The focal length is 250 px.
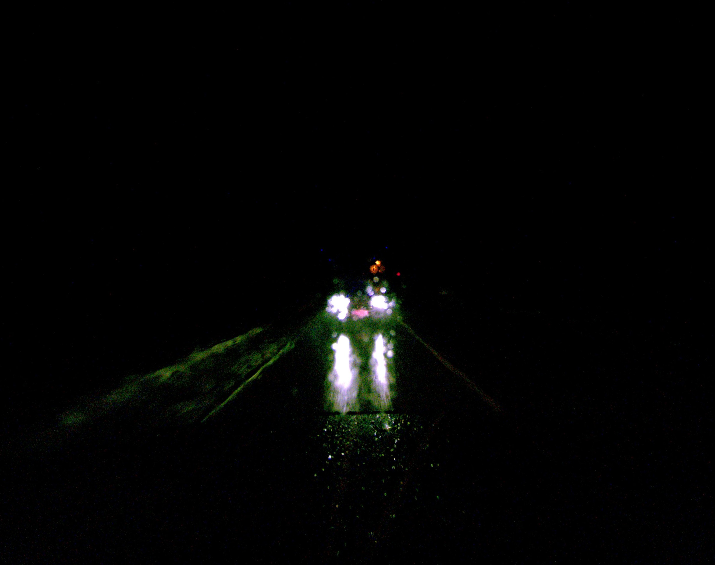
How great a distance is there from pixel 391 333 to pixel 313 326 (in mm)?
3145

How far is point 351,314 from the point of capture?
934cm

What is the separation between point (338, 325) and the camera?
1004cm

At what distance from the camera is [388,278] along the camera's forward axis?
6760cm

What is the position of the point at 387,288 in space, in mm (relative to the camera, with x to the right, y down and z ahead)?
(5828, 609, 51226)

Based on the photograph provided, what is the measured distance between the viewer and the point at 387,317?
11765mm

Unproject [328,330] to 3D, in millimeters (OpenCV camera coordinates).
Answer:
(-1084, 1634, 9047)

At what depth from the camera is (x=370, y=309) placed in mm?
10030

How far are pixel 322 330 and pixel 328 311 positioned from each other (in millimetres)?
5232

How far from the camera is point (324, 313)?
13.3 meters

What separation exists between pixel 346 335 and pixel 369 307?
2253 mm

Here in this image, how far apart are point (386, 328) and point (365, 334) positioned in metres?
1.16

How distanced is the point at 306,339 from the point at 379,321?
12.3 feet

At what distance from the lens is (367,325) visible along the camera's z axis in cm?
933

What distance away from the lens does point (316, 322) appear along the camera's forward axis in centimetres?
1051

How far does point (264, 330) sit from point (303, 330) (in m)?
1.29

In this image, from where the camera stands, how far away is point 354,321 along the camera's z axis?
9.36 meters

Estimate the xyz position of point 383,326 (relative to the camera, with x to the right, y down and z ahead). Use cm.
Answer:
(97, 161, 983)
